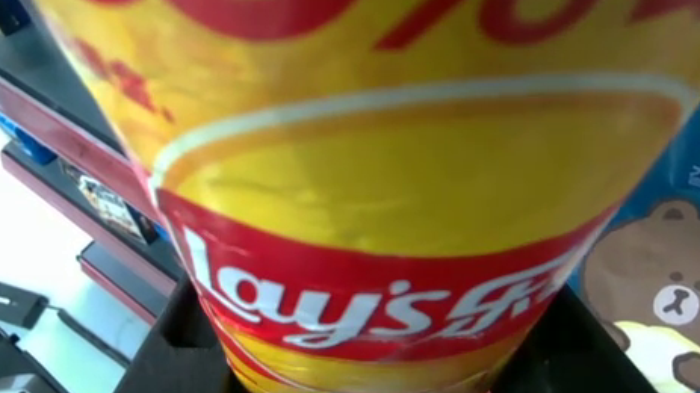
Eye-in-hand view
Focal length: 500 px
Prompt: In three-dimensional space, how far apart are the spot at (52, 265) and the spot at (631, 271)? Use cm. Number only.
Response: 159.8

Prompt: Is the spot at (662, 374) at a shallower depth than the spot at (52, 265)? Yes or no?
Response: yes

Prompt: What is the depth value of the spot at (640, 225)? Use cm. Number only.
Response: 20.3

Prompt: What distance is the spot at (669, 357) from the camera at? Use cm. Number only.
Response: 20.9

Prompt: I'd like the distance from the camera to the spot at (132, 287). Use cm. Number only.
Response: 123.1

